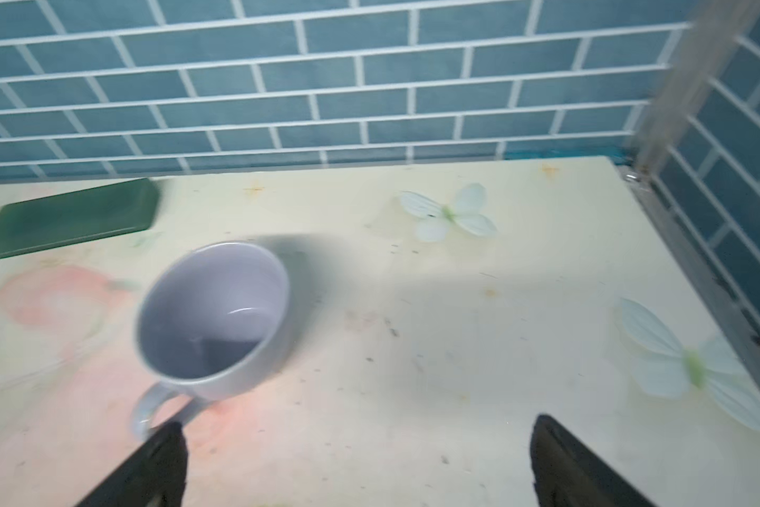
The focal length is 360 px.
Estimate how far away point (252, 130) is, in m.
0.495
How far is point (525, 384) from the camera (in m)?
0.294
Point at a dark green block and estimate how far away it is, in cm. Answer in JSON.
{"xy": [73, 225], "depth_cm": 45.6}
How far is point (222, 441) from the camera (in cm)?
28.7
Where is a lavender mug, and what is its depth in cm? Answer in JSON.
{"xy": [215, 319], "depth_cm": 32.9}
